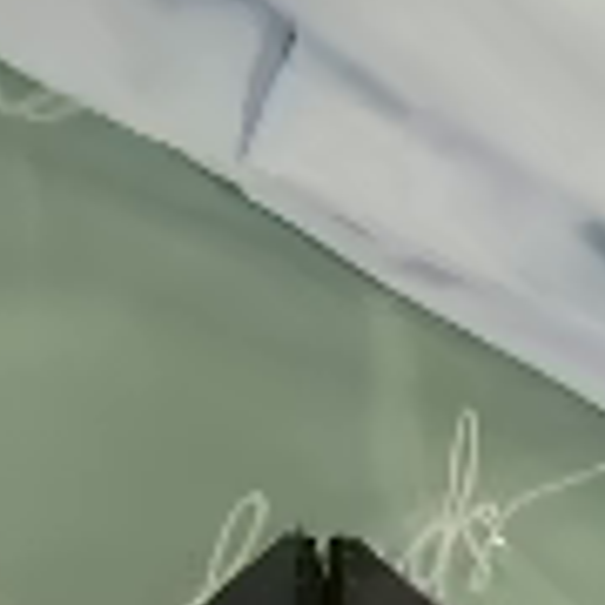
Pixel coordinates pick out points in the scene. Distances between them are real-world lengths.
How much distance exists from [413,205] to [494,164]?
2.8 centimetres

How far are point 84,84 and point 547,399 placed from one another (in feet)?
0.489

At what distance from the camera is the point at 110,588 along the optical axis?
0.340m

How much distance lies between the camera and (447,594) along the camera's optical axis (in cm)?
39.3

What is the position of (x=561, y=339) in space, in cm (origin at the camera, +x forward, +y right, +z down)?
(41.3, 6.6, 0.9)

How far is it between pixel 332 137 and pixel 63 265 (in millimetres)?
74

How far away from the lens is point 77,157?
33.5cm

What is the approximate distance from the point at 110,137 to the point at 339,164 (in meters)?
0.058

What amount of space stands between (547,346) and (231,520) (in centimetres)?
10.2

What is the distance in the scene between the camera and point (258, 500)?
0.361 metres

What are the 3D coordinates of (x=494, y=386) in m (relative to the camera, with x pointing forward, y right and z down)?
(0.401, 0.048, 0.021)

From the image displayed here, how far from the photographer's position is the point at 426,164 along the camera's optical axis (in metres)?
0.386

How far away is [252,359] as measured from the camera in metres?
0.359

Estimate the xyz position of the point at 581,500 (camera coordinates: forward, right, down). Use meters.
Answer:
(0.419, 0.073, 0.052)

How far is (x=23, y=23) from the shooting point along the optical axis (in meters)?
0.328

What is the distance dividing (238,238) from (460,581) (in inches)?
4.14

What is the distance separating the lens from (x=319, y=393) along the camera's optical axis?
1.215 feet

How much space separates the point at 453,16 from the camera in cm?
39.1
